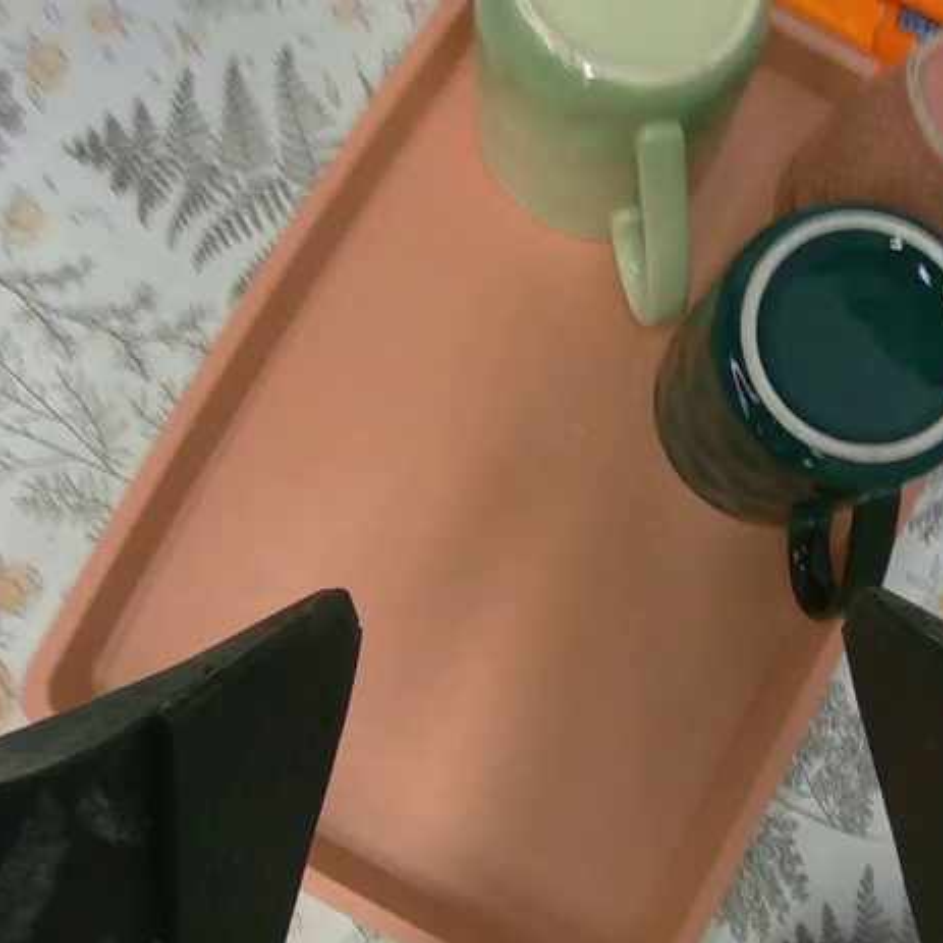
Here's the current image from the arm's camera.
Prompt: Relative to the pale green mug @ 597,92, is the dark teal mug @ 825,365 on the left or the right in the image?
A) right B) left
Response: A)

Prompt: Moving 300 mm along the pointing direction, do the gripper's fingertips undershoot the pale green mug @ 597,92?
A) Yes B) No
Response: B)

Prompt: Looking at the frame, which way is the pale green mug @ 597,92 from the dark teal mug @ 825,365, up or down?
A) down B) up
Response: B)

